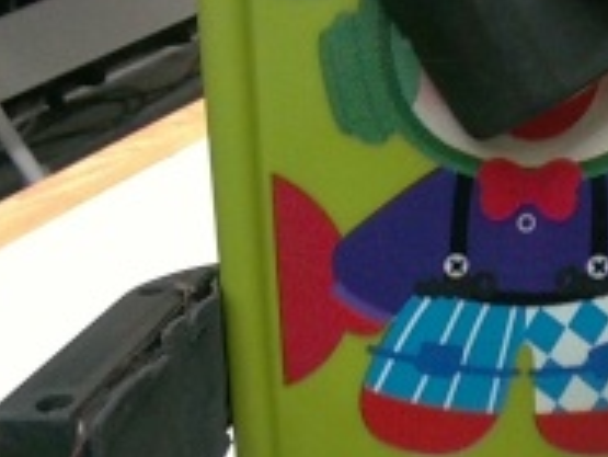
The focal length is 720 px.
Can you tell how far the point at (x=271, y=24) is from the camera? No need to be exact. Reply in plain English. It's roughly 81 millimetres from the lens.
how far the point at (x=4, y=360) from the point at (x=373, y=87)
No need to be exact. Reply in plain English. 306 millimetres
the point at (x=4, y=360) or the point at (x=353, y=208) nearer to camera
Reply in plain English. The point at (x=353, y=208), I think.
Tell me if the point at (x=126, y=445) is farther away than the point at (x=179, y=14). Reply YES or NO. NO
